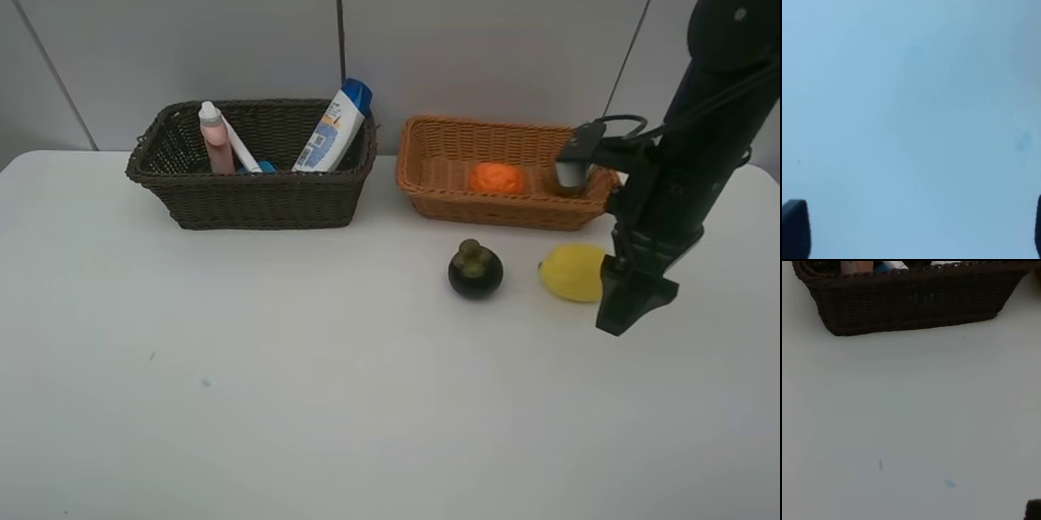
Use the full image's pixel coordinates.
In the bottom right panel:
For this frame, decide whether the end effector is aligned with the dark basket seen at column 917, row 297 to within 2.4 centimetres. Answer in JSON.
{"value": false}
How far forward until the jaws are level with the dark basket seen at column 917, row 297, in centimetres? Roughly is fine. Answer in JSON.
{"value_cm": 37}
